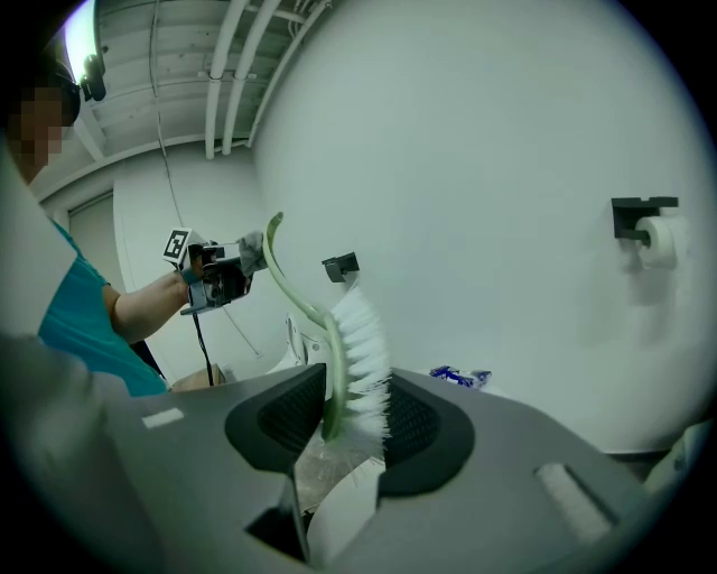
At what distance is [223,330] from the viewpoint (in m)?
1.31

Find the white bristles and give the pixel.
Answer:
(364,338)

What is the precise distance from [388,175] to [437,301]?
50.0 centimetres

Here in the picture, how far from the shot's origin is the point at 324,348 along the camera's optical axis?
3.636ft

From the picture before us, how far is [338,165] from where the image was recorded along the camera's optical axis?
70.5cm

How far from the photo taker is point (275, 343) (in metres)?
1.58

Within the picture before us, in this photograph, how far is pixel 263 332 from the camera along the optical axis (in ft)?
5.00

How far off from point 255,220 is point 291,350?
127.2 centimetres

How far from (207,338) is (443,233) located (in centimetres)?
190.7

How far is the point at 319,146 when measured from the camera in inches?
29.27

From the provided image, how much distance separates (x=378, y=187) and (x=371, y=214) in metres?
0.11

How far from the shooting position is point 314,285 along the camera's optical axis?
1.27 m

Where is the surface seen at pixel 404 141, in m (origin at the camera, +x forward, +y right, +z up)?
(0.465, 0.166, 0.476)

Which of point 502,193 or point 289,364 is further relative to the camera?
point 289,364

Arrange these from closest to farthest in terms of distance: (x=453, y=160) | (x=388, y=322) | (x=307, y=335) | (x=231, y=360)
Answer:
1. (x=453, y=160)
2. (x=388, y=322)
3. (x=307, y=335)
4. (x=231, y=360)

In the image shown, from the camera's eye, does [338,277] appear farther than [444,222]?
Yes

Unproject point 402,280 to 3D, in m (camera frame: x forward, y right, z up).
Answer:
(0.681, 0.192, 0.006)

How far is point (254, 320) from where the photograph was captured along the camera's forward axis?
147.8 cm
